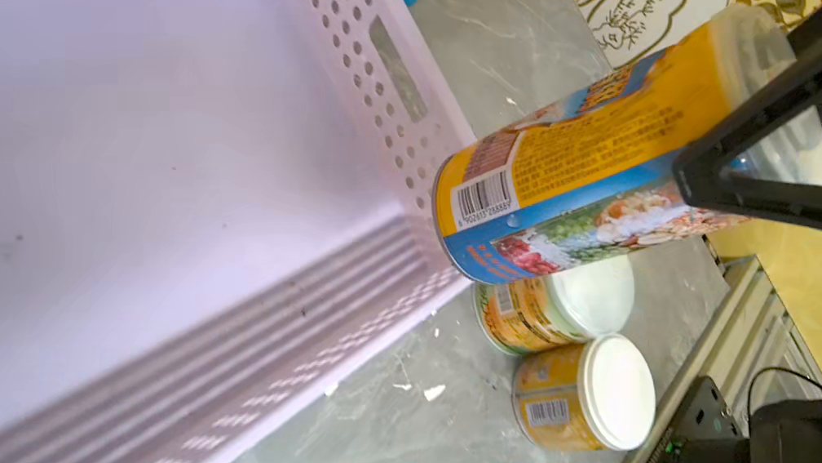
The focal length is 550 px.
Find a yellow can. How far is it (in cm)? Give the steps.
Pixel: (584, 398)
Endpoints: (513, 392), (655, 392)
Size in the image = 655 − 513 = 142 px
Actual size ≈ 9.4 cm
Distance from the camera = focal length × actual size ÷ size in the image = 550 × 9.4 ÷ 142 = 36.4 cm
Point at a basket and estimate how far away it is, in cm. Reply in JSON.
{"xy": [68, 118], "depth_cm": 28.2}
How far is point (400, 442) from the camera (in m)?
0.33
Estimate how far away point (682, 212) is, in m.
0.18
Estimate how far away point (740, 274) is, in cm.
64.0
